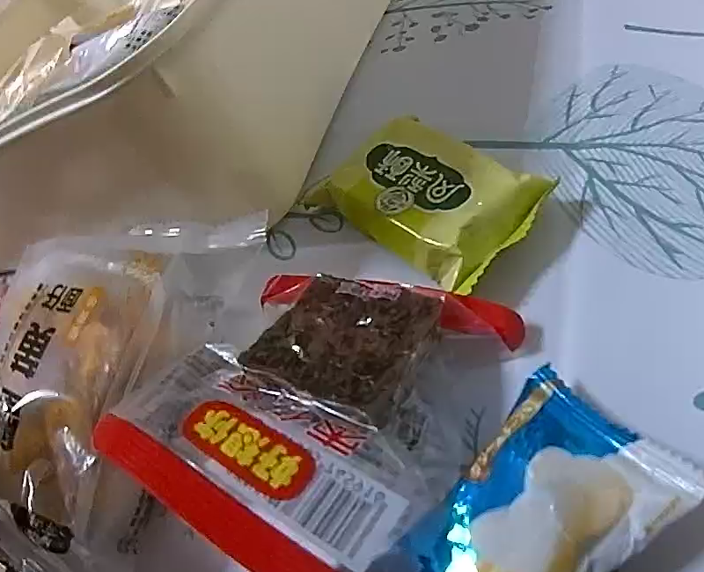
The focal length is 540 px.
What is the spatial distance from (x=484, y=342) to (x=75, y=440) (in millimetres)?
111

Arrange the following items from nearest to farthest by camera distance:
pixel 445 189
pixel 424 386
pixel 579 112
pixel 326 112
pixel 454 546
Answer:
pixel 454 546, pixel 424 386, pixel 445 189, pixel 579 112, pixel 326 112

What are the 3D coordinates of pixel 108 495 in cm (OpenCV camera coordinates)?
(-6.8, 5.0, 12.8)

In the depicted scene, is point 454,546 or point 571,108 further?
point 571,108

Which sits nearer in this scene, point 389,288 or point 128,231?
point 389,288

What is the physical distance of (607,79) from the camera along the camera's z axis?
7.04 inches

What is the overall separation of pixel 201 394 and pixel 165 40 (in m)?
0.080

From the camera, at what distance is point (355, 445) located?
0.106m

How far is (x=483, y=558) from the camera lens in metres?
0.095

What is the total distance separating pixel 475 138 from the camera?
179mm

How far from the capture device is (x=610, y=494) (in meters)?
0.098

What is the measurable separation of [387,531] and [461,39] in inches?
7.79

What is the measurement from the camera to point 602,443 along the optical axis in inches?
4.23

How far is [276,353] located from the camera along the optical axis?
0.127 meters

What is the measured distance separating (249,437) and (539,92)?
15.5cm

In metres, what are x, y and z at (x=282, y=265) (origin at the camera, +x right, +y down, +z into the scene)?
(-0.023, -0.007, 0.177)

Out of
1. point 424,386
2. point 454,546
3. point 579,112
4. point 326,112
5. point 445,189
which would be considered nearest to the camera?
point 454,546

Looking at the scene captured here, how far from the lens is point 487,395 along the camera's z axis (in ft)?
0.430

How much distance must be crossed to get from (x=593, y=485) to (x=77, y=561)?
130 millimetres

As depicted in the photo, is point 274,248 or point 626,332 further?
point 274,248

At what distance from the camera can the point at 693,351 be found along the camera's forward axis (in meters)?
0.120

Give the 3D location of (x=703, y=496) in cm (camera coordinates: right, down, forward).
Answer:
(7.5, 4.3, 9.2)

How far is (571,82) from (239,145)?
12.1cm
